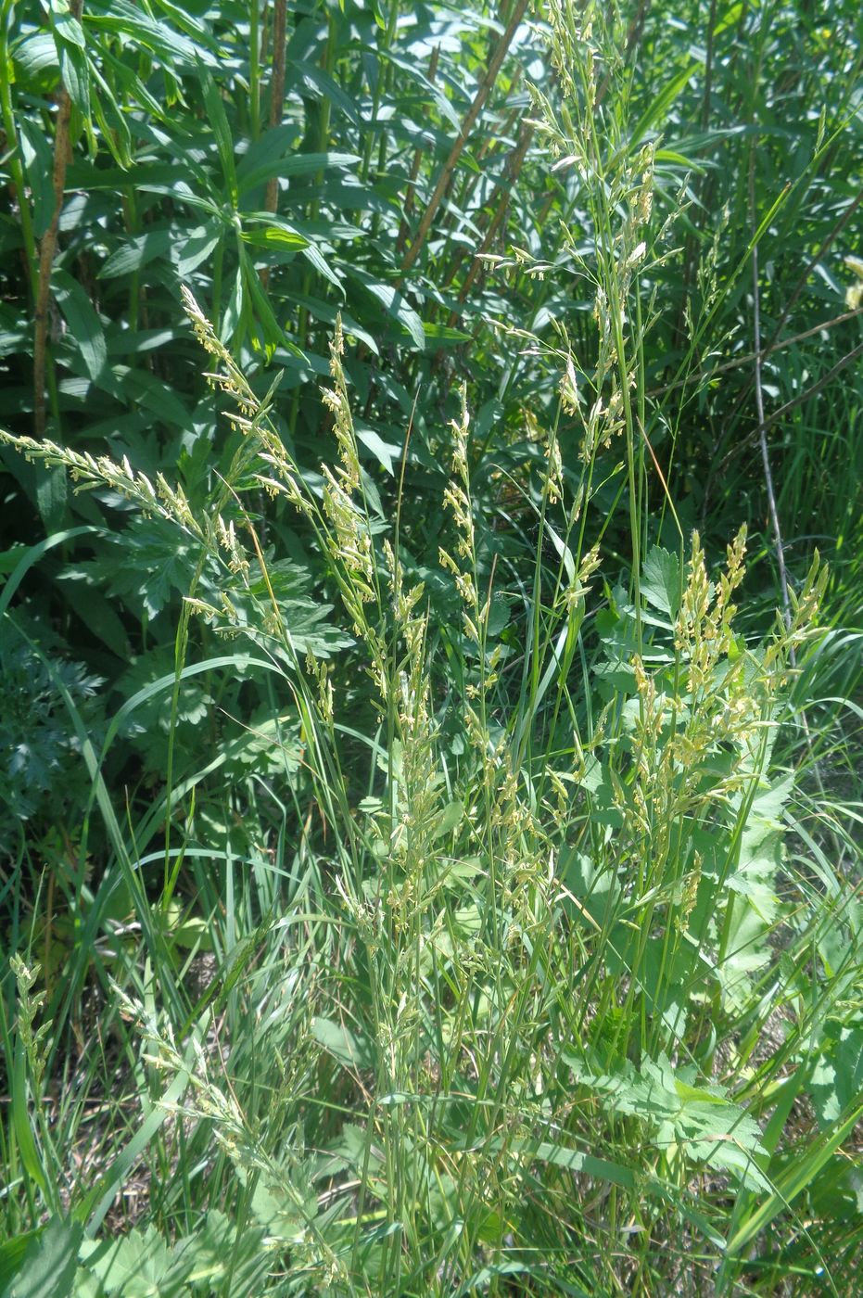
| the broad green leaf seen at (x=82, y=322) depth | 1.35 metres |
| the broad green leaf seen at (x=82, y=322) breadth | 0.03 metres |
